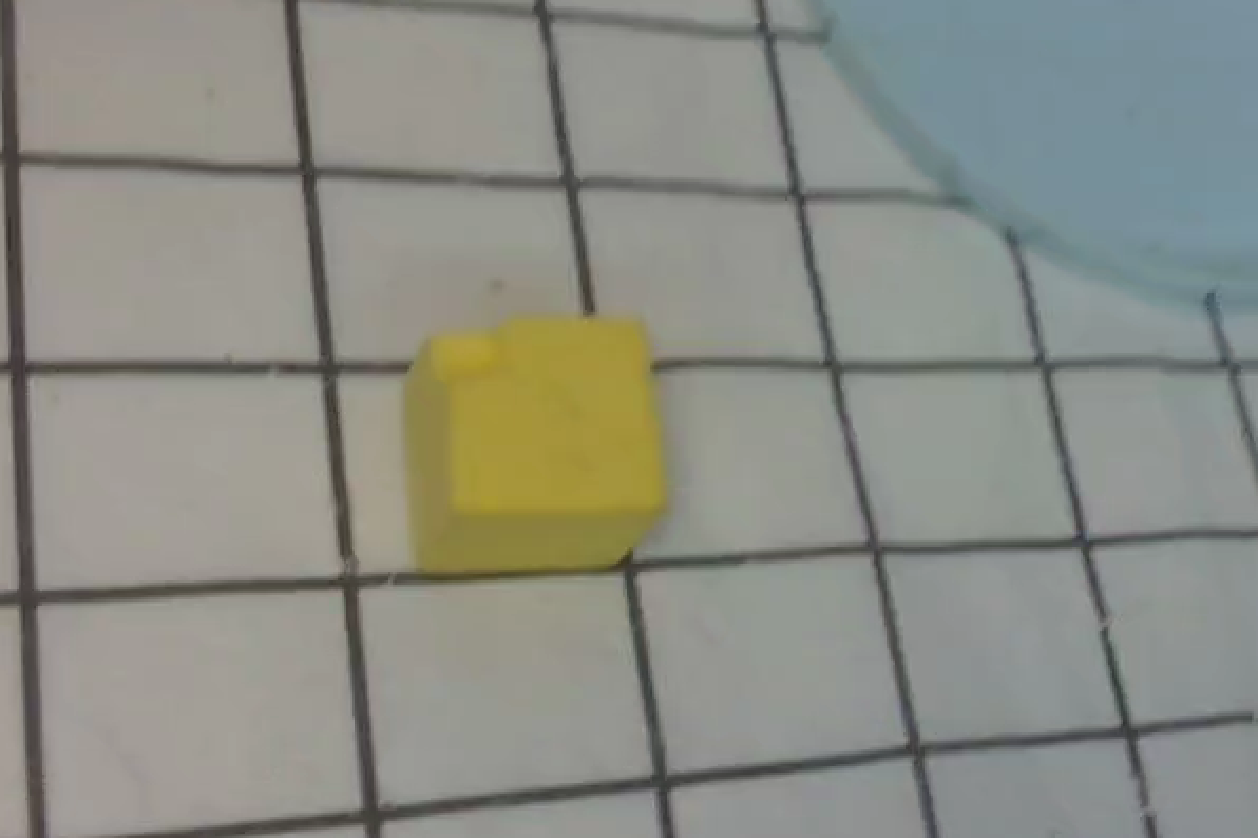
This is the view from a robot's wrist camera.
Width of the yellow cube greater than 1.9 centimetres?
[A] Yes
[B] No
A
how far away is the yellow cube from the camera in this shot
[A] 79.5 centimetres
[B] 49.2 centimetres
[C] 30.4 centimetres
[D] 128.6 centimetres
C
